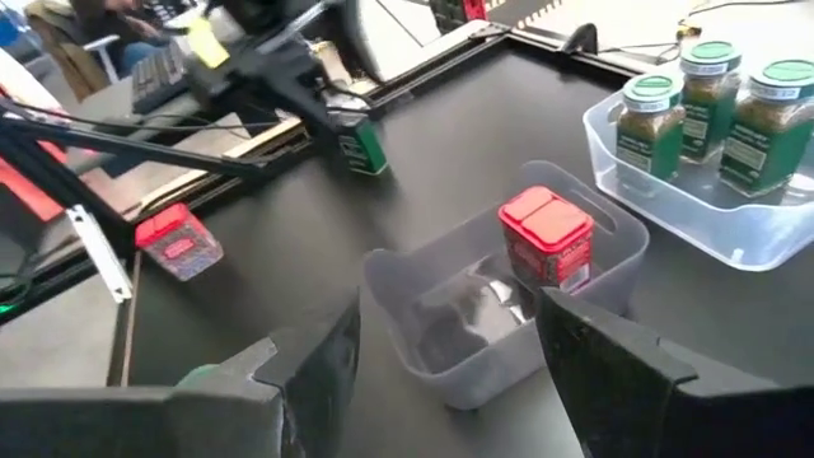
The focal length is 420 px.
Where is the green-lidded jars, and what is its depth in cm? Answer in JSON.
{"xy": [706, 113], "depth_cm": 38.0}
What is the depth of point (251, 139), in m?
0.863
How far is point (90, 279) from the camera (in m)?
0.673
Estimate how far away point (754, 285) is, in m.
0.331
